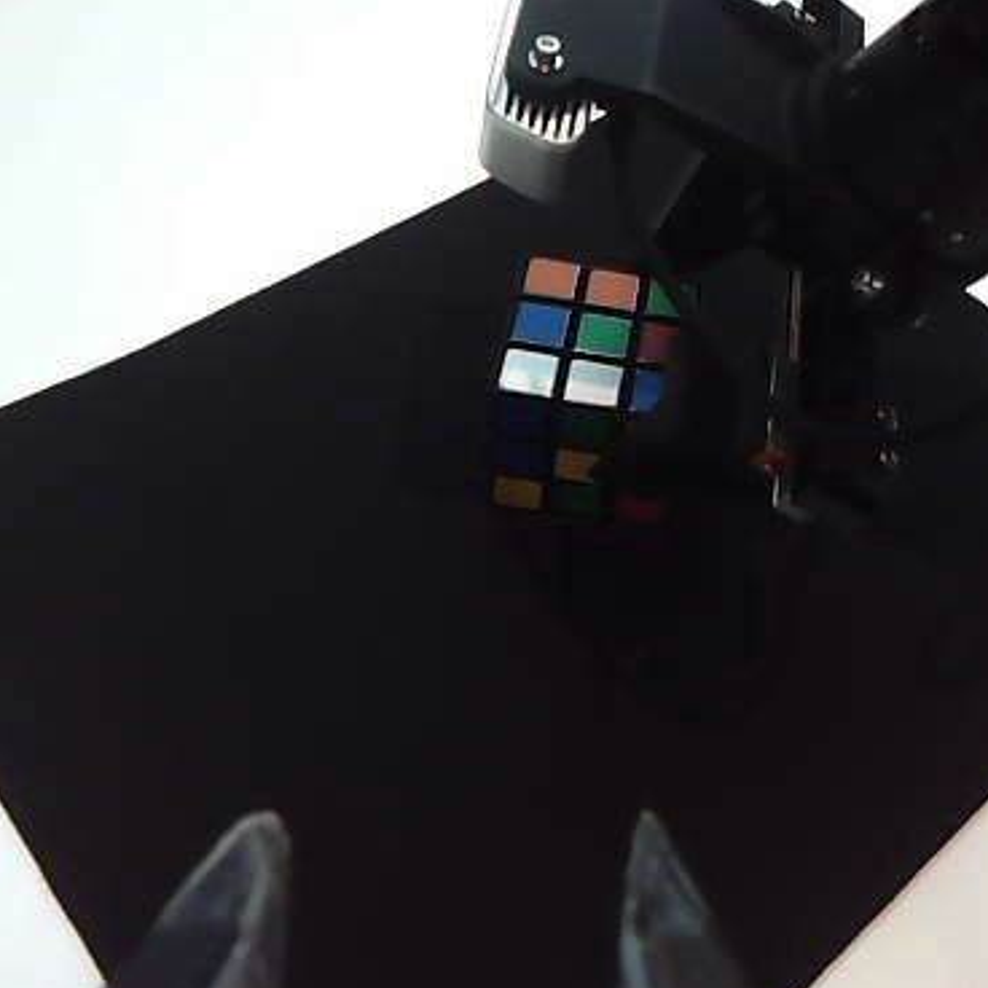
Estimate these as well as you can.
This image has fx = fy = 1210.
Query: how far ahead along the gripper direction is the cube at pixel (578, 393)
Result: About 241 millimetres.
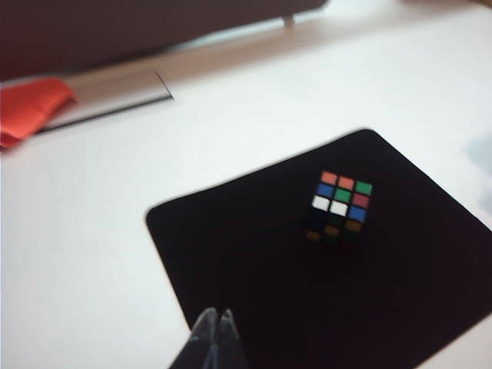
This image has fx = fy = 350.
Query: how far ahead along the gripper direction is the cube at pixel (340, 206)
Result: About 250 millimetres.
